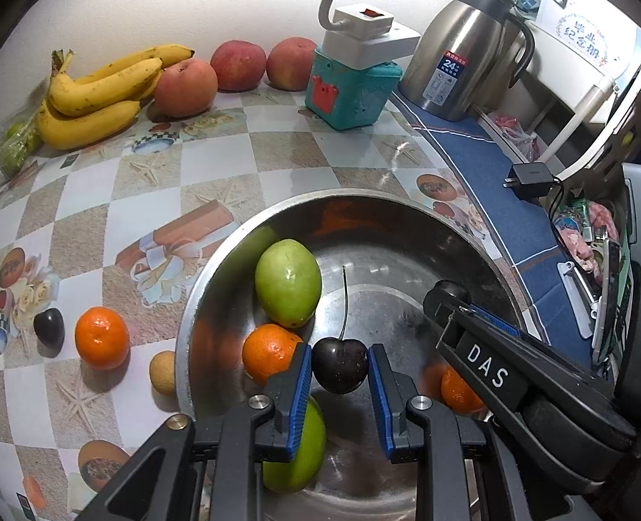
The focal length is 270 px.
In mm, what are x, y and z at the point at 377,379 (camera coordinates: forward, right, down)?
(93, 21, 44)

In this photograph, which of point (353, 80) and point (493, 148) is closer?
point (353, 80)

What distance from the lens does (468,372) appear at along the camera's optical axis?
72 mm

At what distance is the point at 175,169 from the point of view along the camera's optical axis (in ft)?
0.680

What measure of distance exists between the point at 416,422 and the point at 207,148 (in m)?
0.260

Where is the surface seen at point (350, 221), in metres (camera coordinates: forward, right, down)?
(0.194, 0.022, -0.028)

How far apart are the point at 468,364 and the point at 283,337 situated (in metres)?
0.090

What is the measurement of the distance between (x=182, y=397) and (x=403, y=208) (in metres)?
0.187

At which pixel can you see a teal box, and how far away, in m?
[350, 93], 0.238 m

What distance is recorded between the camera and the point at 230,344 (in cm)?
14.5

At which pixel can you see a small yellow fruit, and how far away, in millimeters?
[164,372], 116 millimeters

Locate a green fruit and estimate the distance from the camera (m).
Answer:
(287,284), 0.143 m

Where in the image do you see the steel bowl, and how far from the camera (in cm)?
(375, 215), 19.6 cm

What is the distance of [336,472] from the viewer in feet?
0.408

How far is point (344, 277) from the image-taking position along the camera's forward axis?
191mm

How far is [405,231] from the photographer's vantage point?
202 millimetres

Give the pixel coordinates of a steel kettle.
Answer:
[461, 55]

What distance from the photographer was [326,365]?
113mm

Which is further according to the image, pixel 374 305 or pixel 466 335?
pixel 374 305

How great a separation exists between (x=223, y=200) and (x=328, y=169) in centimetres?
9.8

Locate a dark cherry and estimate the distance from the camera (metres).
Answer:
(340, 365), 0.112 metres

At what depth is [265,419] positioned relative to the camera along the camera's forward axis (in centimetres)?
7.1

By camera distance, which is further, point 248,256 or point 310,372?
point 248,256
